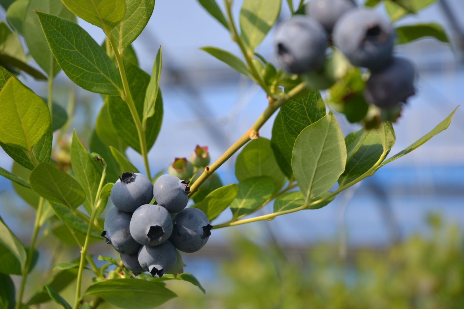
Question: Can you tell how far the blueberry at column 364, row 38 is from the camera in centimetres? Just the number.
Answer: 17.3

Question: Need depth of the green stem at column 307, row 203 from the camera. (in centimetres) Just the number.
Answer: 23.4

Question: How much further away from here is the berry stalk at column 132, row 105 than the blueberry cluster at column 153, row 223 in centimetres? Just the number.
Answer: 3.2

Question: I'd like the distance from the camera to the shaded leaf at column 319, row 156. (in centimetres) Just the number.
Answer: 22.1

